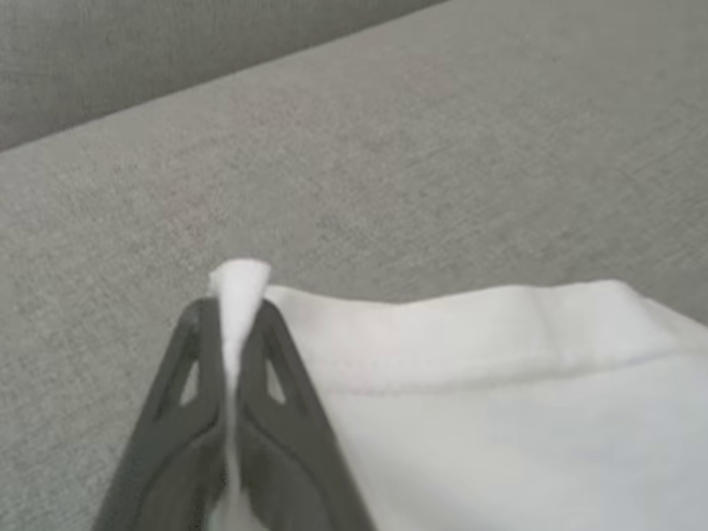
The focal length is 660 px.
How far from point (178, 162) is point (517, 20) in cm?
14.9

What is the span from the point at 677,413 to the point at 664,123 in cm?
11.7

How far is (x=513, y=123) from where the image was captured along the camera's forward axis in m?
0.213

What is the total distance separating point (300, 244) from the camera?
16.8cm

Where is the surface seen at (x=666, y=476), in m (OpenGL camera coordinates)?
(0.056, -0.039, -0.131)

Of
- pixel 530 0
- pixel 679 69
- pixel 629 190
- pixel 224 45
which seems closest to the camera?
pixel 629 190

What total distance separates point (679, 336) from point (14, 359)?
0.464ft

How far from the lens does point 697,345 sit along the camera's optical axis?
14.9cm

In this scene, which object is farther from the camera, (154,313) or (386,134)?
(386,134)

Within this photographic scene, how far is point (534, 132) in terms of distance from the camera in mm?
211

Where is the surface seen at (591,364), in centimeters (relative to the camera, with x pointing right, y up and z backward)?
(4.7, -2.0, -14.3)

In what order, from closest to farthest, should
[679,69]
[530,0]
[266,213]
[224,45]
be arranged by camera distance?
[266,213], [679,69], [530,0], [224,45]

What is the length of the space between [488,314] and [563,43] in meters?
0.147

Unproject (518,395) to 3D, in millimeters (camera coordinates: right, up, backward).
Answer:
(32, -26, -138)

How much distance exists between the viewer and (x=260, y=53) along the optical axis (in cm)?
34.4

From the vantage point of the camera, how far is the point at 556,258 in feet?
0.586

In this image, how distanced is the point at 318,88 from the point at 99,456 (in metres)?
0.141

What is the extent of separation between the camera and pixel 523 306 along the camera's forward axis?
147 mm

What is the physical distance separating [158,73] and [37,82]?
0.059 meters

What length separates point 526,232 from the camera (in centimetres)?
18.3

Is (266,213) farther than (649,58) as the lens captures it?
No

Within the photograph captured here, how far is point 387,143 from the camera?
0.656ft
